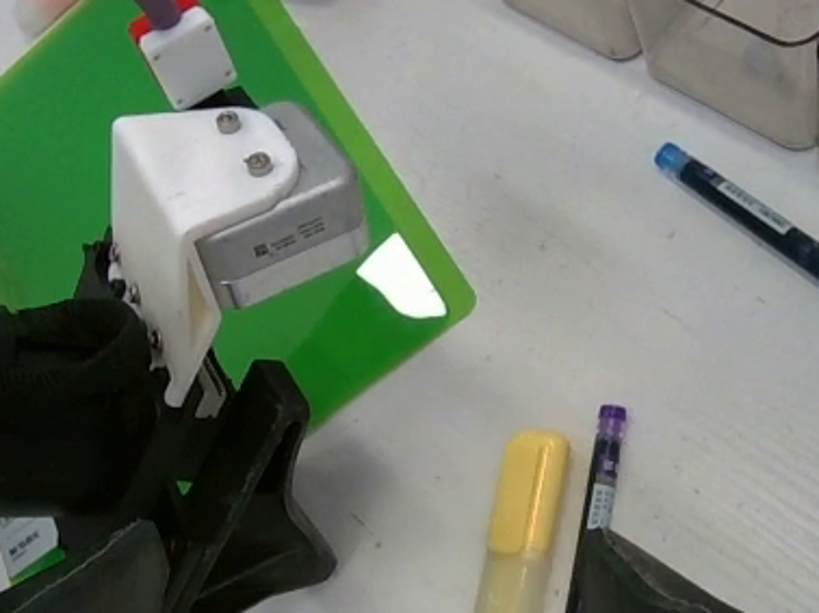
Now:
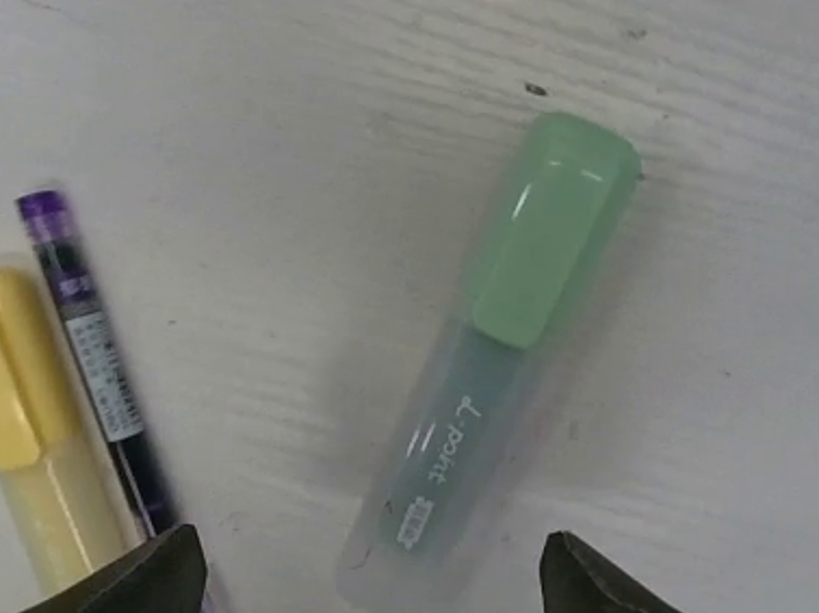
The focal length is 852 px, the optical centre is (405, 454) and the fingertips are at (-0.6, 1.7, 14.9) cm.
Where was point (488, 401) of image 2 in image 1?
out of view
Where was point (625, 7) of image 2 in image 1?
out of view
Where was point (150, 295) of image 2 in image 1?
[651, 494]
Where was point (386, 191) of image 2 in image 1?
out of view
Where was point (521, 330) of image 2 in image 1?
out of view
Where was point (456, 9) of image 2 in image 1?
out of view
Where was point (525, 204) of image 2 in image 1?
out of view
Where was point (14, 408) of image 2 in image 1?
[522, 515]
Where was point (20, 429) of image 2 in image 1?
[518, 529]
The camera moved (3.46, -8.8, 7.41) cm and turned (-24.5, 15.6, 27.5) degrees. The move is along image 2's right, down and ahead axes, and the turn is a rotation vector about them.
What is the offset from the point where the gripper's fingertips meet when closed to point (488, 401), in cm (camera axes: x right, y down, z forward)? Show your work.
Match in image 1: out of view, so can't triangulate
Depth by eye ≈ 18.3 cm
Right of the camera = (x − centre x) × depth / focal length = (488 − 405) × 18.3 / 852 = 1.8 cm
Down from the camera = (y − centre y) × depth / focal length = (401 − 454) × 18.3 / 852 = -1.1 cm
Offset = (right, down, depth) − fingertips = (1.8, -1.1, 18.3) − (-0.6, 1.7, 14.9) = (2.4, -2.8, 3.4) cm
Is that point where the fingertips would close? no
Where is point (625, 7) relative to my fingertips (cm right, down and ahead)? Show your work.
Match in image 1: out of view, so can't triangulate
Depth by eye ≈ 16.3 cm
Right of the camera = (x − centre x) × depth / focal length = (625 − 405) × 16.3 / 852 = 4.2 cm
Down from the camera = (y − centre y) × depth / focal length = (7 − 454) × 16.3 / 852 = -8.6 cm
Offset = (right, down, depth) − fingertips = (4.2, -8.6, 16.3) − (-0.6, 1.7, 14.9) = (4.8, -10.3, 1.4) cm
Is that point where the fingertips would close? no
